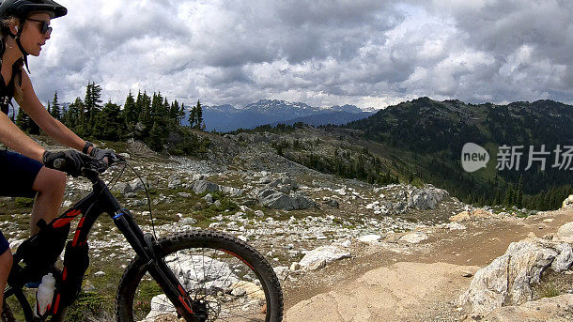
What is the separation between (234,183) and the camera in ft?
99.9

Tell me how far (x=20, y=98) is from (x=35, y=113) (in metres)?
0.25

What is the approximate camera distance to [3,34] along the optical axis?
368cm

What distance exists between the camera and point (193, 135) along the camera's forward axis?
6427 centimetres

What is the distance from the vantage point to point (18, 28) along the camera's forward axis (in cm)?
367

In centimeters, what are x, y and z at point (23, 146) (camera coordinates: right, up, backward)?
(-228, 12, -330)

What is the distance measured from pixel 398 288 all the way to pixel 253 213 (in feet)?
54.8

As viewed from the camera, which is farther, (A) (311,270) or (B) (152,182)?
(B) (152,182)

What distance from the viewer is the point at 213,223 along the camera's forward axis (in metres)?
20.2

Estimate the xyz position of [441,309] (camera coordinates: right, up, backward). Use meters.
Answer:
(2.58, -2.46, -6.18)

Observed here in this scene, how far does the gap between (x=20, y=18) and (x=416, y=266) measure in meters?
8.25

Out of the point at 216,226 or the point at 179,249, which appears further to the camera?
the point at 216,226

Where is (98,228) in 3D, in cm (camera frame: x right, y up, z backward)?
(-909, -327, -1835)

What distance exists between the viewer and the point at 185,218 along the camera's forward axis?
21110 mm

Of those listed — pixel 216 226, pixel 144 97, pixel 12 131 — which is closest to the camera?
pixel 12 131

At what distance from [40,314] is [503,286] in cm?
661

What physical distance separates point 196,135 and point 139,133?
1764 cm

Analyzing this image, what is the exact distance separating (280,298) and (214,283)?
4.95 feet

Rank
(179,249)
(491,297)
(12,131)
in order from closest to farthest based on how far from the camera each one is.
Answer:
(12,131)
(179,249)
(491,297)

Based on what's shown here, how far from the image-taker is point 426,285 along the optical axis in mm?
7207

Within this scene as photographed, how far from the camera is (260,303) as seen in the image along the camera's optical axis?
4.82 meters

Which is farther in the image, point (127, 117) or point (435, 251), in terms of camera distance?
point (127, 117)

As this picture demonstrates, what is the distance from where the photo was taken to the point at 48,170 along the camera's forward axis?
4.22m
